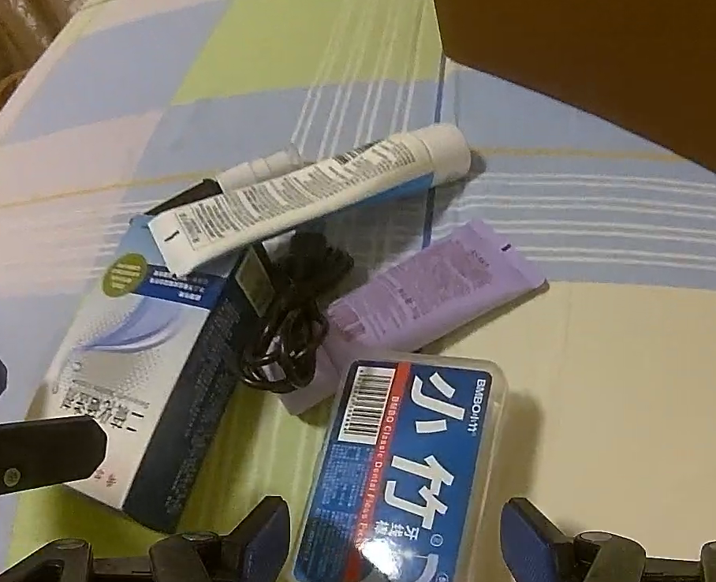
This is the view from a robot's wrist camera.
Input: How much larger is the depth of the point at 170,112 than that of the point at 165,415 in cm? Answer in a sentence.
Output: The additional distance from the camera to the point at 170,112, beyond the point at 165,415, is 17 cm.
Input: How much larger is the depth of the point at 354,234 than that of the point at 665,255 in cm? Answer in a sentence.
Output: The additional distance from the camera to the point at 354,234, beyond the point at 665,255, is 4 cm.
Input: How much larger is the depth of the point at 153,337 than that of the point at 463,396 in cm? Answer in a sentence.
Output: The additional distance from the camera to the point at 153,337, beyond the point at 463,396, is 3 cm.
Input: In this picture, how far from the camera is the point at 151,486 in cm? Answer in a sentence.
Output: Measured from the camera, the point at 151,486 is 18 cm away.
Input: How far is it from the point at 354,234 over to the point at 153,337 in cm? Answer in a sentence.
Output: The estimated distance from the point at 153,337 to the point at 354,234 is 10 cm.
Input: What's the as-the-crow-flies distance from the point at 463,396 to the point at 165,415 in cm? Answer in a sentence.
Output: The estimated distance from the point at 165,415 to the point at 463,396 is 10 cm.
